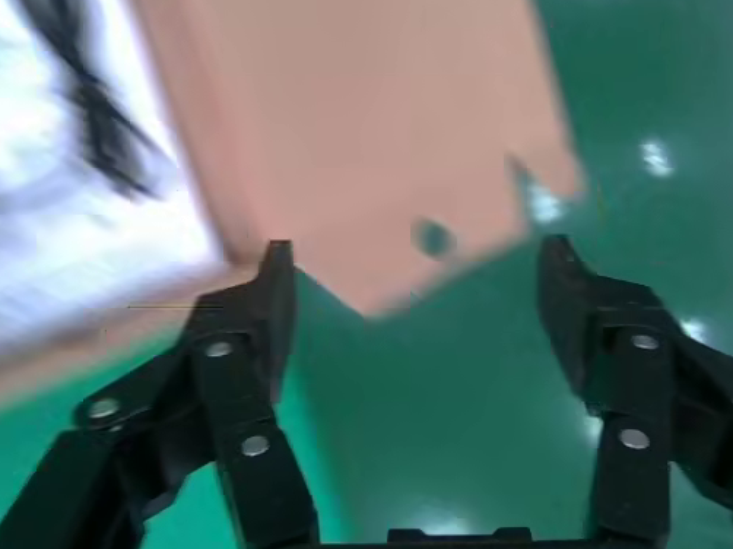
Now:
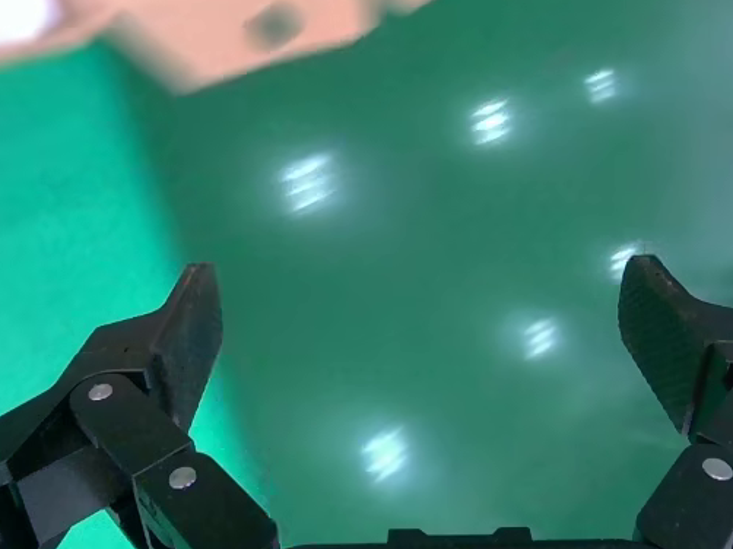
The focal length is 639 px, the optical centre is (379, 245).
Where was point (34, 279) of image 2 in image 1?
[192, 519]
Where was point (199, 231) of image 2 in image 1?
[344, 444]
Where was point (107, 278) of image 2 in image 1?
hidden
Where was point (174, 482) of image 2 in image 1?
on the gripper
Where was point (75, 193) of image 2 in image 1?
hidden
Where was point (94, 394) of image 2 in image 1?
on the gripper
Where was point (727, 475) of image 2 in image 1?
on the gripper
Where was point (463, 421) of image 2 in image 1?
out of view
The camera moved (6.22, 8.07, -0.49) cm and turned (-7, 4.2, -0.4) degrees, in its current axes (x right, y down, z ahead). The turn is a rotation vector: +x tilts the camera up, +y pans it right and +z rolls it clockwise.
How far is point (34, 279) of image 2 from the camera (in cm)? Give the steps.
Match in image 1: (192, 519)
Lens distortion: small
Corrected for the turn = (192, 519) rotated by (7, -4.2, 0.4) degrees = (148, 435)
Disparity in y = 435 - 279 = 156 px
Pixels from centre = 435 - 245 = 190 px
Depth = (focal length * move down - pixels from centre * move ahead) / disparity = (639 * 8.07 - 190 * (-0.49)) / 156 = (5156.73 - (-93.1)) / 156 = 5249.83 / 156 = 33.7 cm
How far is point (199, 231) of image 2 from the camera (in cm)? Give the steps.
Match in image 1: (344, 444)
Lens distortion: small
Corrected for the turn = (344, 444) rotated by (7, -4.2, 0.4) degrees = (297, 362)
Disparity in y = 362 - 231 = 131 px
Pixels from centre = 362 - 245 = 117 px
Depth = (focal length * move down - pixels from centre * move ahead) / disparity = (639 * 8.07 - 117 * (-0.49)) / 131 = (5156.73 - (-57.33)) / 131 = 5214.06 / 131 = 39.8 cm
